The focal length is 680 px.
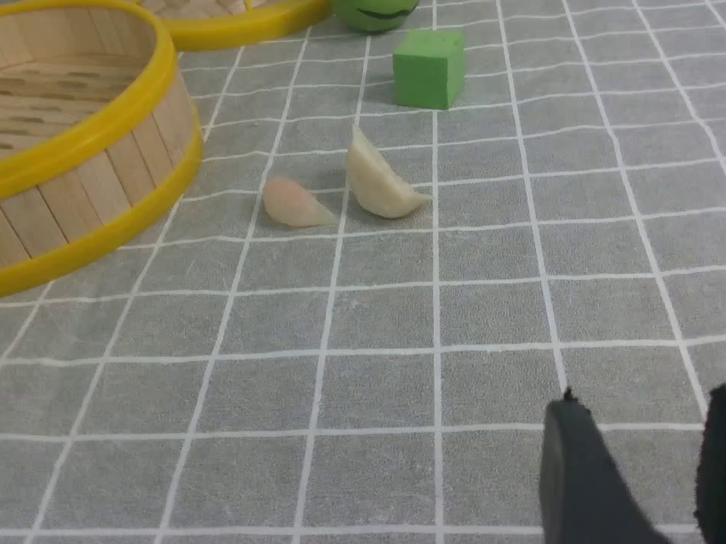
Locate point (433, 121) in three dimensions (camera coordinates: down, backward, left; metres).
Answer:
(-0.094, -0.427, -0.044)

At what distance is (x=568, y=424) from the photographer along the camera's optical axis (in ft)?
0.32

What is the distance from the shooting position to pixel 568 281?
0.31 metres

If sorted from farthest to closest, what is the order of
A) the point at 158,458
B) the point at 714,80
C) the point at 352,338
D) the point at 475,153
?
1. the point at 714,80
2. the point at 475,153
3. the point at 352,338
4. the point at 158,458

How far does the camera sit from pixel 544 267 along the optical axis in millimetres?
317

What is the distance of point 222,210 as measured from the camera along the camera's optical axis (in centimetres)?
38.0

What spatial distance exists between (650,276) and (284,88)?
0.931ft

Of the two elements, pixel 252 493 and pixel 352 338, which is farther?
pixel 352 338

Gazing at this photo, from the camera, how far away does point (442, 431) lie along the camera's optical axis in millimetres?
258

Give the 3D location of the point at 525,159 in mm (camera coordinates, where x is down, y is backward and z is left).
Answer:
(-62, -381, -91)

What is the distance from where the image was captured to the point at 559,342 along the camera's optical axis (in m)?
0.28

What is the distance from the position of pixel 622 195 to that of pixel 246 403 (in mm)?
213

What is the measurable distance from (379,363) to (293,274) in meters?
0.07

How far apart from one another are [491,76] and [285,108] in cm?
13.9

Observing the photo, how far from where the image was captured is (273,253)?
1.151 ft

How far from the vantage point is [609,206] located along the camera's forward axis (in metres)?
0.34

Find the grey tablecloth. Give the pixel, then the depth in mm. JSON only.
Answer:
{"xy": [330, 378], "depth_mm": 284}

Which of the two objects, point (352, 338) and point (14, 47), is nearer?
point (352, 338)
